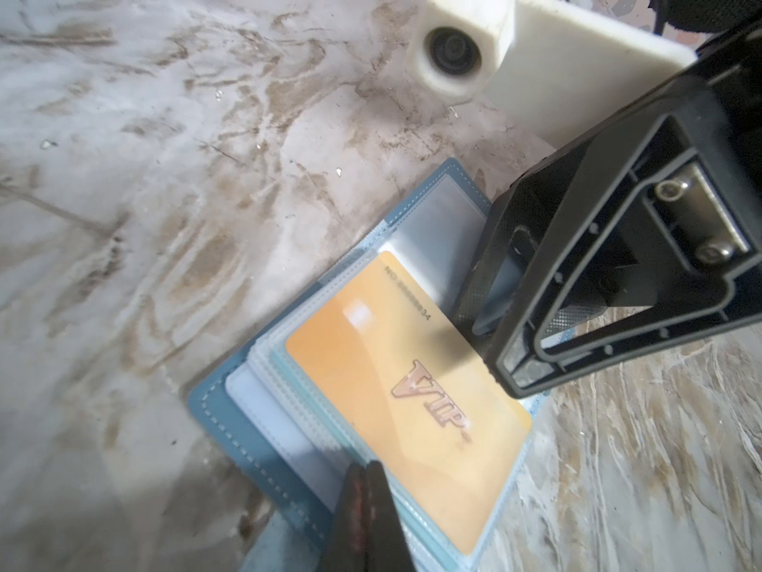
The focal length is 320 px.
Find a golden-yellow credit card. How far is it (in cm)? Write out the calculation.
Position in the image: (390, 362)
Edge pixels: (334, 296), (501, 490)
Size in pixels = √((501 - 334)² + (490 - 296)²) = 256 px
Physical size ≈ 8.5 cm
Distance from the camera = focal length · physical size / size in pixels = 320 · 8.5 / 256 = 10.6 cm
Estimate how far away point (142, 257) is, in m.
0.105
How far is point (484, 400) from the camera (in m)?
0.120
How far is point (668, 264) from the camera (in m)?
0.096
